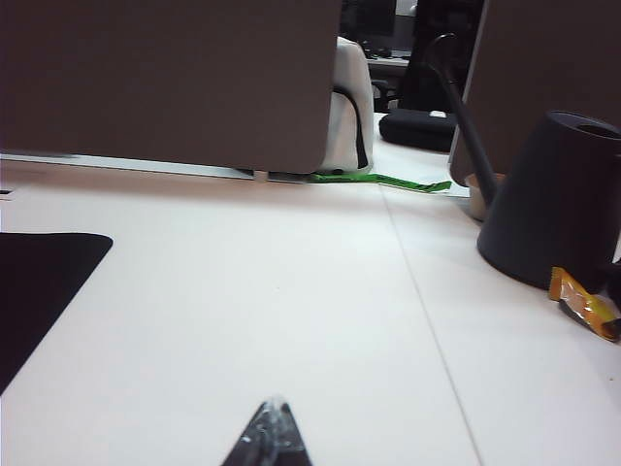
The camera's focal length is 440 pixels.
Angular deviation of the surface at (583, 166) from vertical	8 degrees
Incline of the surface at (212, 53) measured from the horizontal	89 degrees
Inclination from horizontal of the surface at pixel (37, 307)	1 degree
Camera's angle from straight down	64 degrees
